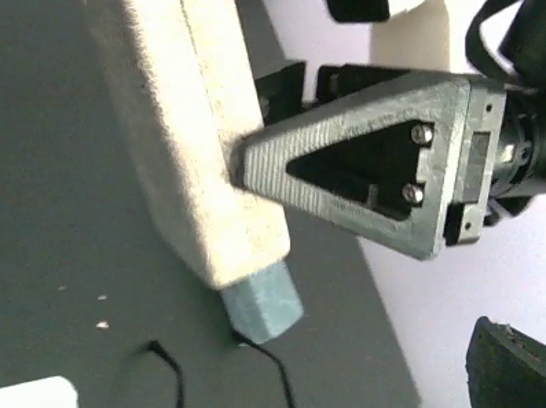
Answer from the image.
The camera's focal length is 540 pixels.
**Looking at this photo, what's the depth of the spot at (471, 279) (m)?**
Approx. 0.792 metres.

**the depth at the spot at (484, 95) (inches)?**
Approx. 7.6 inches.

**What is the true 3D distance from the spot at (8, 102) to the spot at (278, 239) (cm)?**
Approx. 23.5 centimetres.

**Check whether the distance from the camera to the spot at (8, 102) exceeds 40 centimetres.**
No.

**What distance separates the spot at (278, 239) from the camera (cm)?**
Approx. 19.3 centimetres.

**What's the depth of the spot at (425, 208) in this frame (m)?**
Approx. 0.195 metres.

